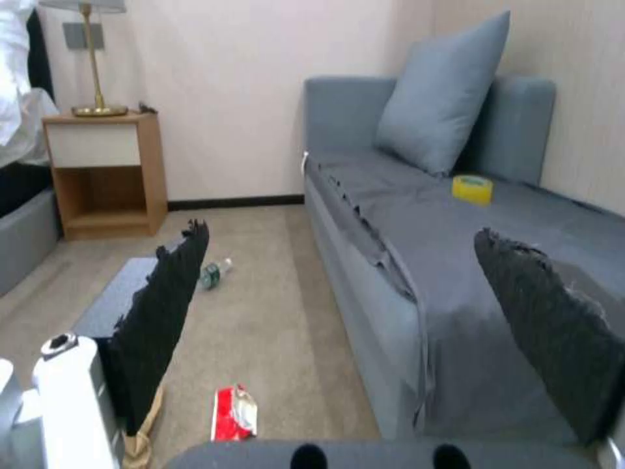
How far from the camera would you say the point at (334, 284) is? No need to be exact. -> Roughly 109cm.
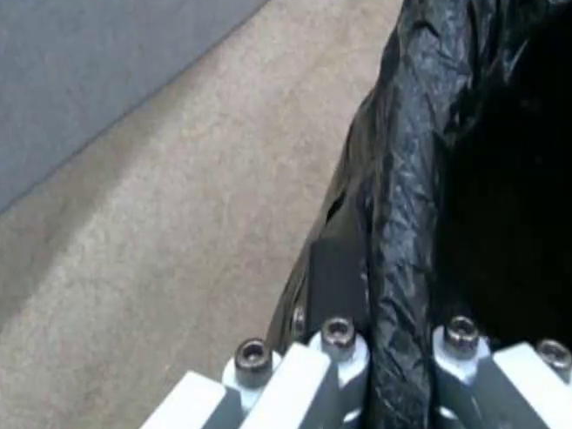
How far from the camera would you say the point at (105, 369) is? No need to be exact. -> Roughly 42cm.
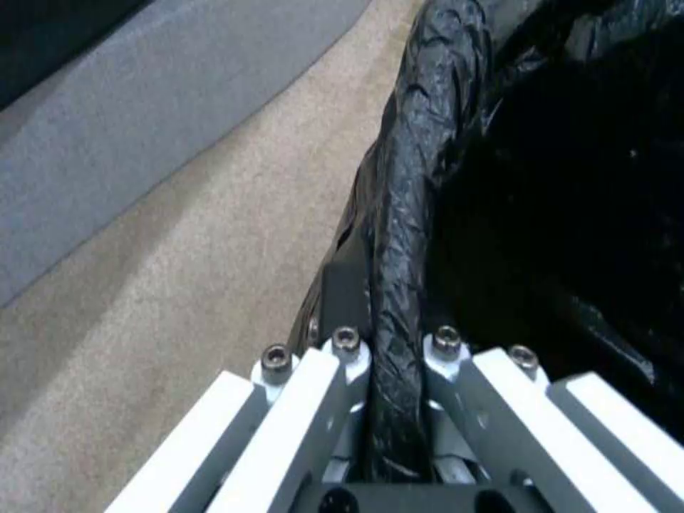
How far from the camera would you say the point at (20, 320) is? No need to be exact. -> Roughly 40cm.
